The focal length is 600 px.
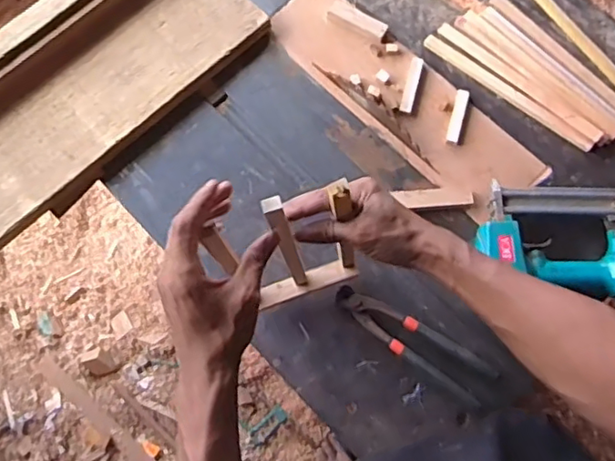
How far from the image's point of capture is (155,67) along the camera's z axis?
0.872m

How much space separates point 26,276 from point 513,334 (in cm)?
139.5

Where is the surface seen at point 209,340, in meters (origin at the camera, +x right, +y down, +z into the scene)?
(-0.073, 0.081, 0.446)

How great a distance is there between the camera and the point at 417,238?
52.1cm

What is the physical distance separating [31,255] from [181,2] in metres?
0.947

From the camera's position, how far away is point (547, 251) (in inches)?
30.32

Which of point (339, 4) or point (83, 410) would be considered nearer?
point (339, 4)

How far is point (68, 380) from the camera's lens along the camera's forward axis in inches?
57.46

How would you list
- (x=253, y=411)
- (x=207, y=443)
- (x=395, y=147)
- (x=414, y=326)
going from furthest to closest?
(x=253, y=411) → (x=395, y=147) → (x=414, y=326) → (x=207, y=443)

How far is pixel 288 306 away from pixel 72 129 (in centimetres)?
39.0

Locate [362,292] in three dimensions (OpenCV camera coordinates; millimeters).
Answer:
(72, 82, 782)

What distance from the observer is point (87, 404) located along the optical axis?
4.749 feet

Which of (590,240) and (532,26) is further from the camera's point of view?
(532,26)

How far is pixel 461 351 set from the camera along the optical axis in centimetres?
75.6

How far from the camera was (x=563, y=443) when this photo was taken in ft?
1.857

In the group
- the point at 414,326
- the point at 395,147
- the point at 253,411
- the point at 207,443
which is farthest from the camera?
the point at 253,411

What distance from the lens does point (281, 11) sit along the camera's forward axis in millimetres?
917

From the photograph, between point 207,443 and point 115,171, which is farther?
point 115,171

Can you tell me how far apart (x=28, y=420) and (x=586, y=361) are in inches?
54.67

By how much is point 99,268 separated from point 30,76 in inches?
29.16

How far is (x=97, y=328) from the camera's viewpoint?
1.473 meters

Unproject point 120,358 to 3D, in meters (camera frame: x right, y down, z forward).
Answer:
(-0.450, 0.309, 1.459)

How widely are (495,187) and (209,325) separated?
488mm
